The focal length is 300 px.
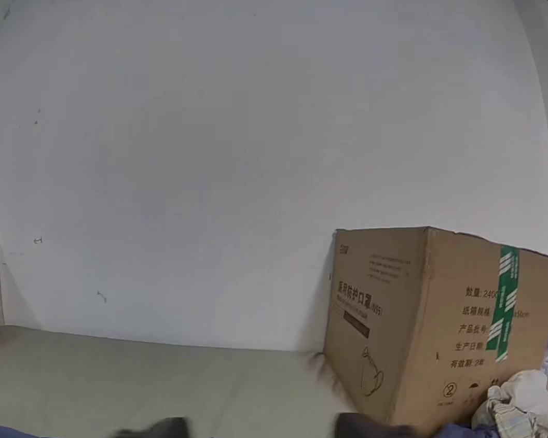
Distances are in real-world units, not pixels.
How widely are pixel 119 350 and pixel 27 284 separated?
594 millimetres

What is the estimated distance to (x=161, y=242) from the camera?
42.44 inches

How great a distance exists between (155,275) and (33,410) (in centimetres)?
67.6

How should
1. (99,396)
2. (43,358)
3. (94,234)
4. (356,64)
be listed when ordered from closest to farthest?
1. (99,396)
2. (43,358)
3. (94,234)
4. (356,64)

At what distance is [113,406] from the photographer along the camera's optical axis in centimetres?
54.4

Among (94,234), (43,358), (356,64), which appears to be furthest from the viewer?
(356,64)

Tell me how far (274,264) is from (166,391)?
61.2 cm

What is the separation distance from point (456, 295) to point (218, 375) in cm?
70.6

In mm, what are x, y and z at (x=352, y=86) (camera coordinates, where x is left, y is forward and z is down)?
(-332, 1192, -586)

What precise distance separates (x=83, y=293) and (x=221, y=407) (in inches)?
31.42

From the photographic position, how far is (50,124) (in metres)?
1.05

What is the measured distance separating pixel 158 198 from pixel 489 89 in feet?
5.80

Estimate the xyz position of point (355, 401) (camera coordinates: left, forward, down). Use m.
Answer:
(-0.238, 0.697, 0.502)

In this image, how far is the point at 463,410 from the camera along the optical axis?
0.52m

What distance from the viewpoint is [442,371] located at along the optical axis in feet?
1.71

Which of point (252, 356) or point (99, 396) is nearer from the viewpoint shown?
point (99, 396)

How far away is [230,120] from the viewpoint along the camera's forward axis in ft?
3.71

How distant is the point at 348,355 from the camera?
823mm

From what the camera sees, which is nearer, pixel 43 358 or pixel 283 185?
pixel 43 358

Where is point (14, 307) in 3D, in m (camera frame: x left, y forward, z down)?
(1.207, 0.976, 0.325)

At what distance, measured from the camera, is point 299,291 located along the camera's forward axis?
1125mm

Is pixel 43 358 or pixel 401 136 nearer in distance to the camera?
pixel 43 358

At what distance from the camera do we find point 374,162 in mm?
1185
